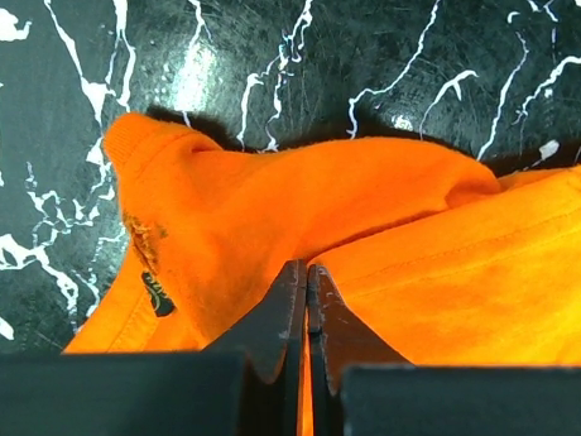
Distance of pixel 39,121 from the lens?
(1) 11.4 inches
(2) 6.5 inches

(2) 6.5 inches

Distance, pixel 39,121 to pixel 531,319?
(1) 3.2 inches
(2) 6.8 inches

(2) 6.8 inches

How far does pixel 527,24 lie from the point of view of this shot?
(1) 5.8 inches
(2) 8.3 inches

(1) 5.8 inches

